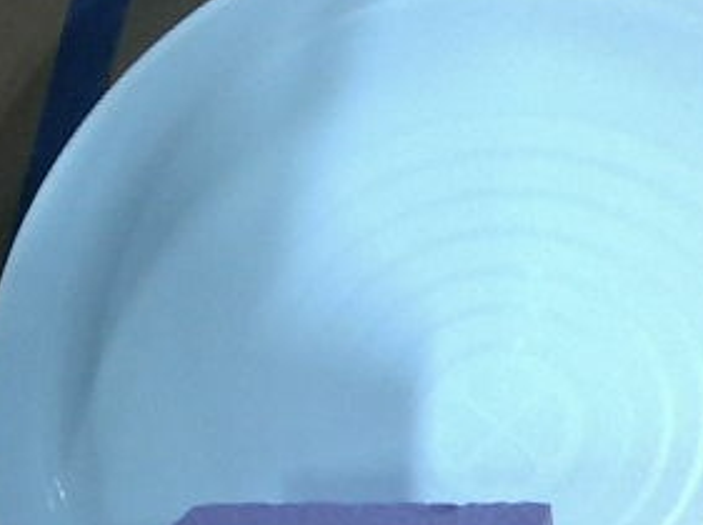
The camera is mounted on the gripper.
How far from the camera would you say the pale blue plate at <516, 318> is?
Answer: Depth: 9.2 inches.
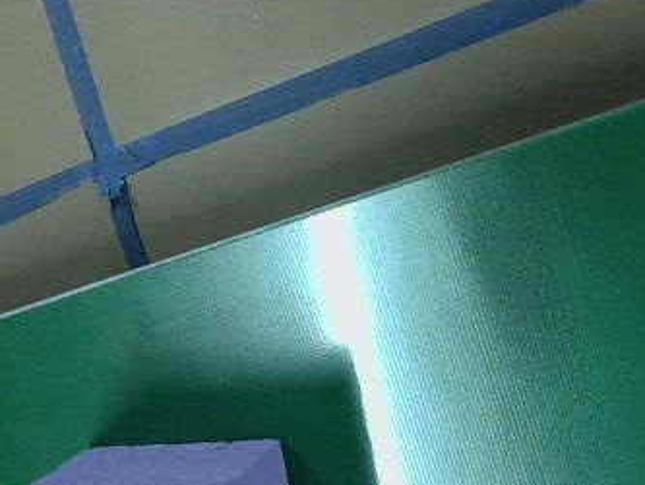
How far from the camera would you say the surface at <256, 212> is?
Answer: Depth: 11.7 inches.
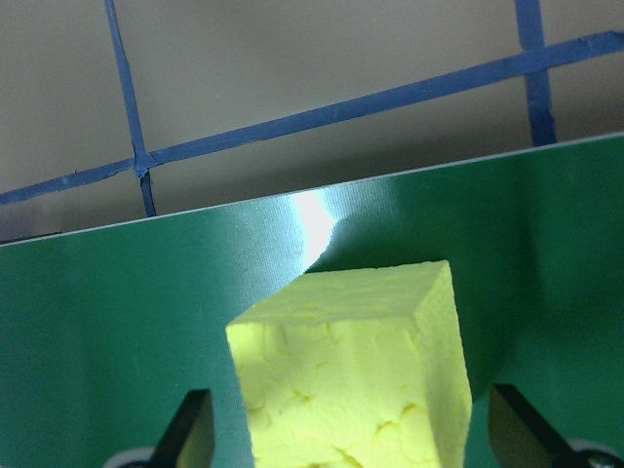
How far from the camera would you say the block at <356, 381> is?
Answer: Depth: 4.7 inches.
